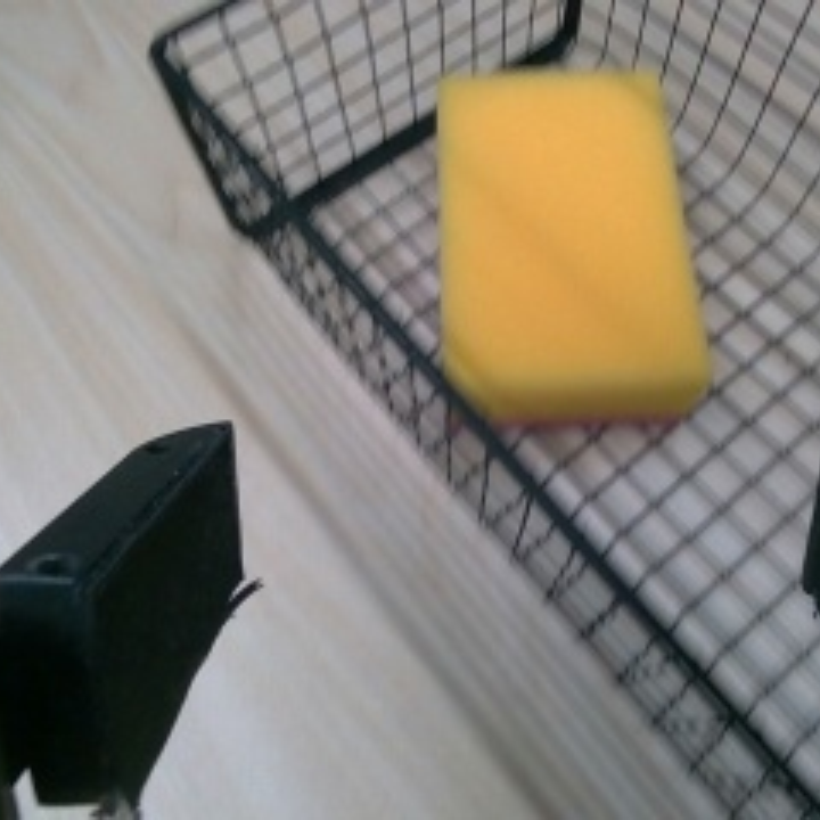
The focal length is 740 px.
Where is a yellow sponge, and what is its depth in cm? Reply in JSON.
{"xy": [565, 240], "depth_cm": 20.4}
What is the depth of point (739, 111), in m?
0.260
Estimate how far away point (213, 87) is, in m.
0.274
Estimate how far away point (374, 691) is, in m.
0.190
